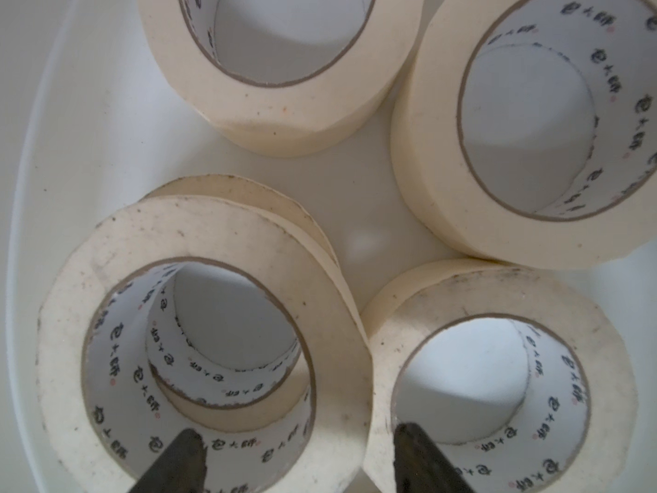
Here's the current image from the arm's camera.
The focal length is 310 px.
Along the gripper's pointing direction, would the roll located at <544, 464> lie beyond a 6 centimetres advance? no
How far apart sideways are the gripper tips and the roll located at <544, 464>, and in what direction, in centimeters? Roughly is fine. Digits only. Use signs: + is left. -11
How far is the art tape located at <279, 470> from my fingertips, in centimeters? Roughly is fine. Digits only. 2
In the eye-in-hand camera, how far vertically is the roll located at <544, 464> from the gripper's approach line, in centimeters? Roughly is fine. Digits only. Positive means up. -5
